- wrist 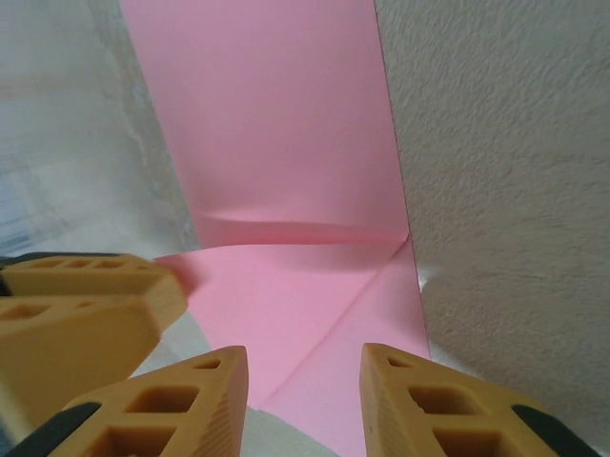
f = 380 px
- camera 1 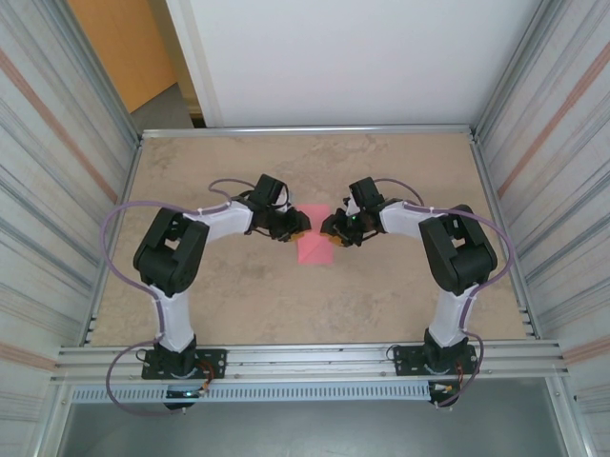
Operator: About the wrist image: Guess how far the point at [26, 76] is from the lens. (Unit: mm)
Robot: 254
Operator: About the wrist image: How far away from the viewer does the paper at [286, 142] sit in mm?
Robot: 104
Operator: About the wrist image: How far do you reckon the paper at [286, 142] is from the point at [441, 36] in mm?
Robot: 49
